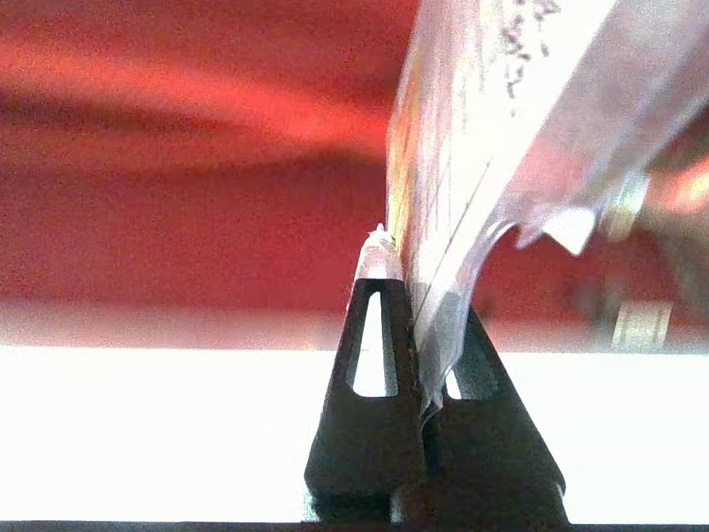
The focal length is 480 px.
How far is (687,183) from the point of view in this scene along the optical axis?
20.0 centimetres

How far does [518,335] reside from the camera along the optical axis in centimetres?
29.8

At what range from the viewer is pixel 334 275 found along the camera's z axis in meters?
0.28

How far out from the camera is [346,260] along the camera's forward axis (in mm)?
281

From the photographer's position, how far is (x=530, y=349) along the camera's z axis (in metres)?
0.30
